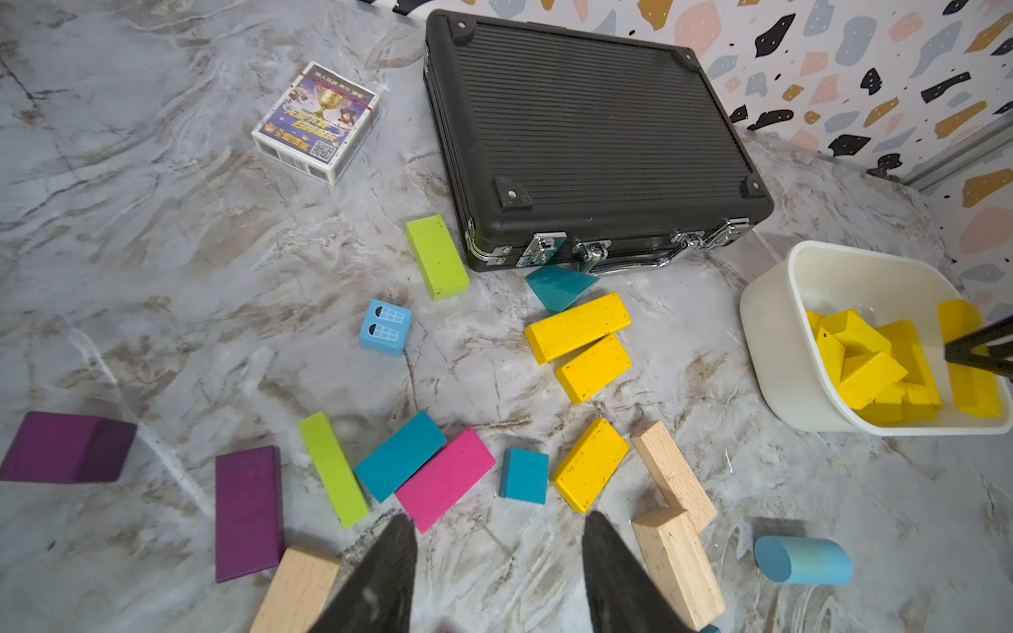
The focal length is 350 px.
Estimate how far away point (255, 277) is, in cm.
24.6
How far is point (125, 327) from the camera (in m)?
0.22
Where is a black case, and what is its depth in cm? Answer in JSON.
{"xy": [603, 172], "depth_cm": 28.4}
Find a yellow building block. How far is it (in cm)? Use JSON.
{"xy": [585, 471], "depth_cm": 24.9}
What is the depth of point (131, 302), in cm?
22.1
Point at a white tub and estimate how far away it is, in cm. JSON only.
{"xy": [828, 278], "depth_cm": 37.2}
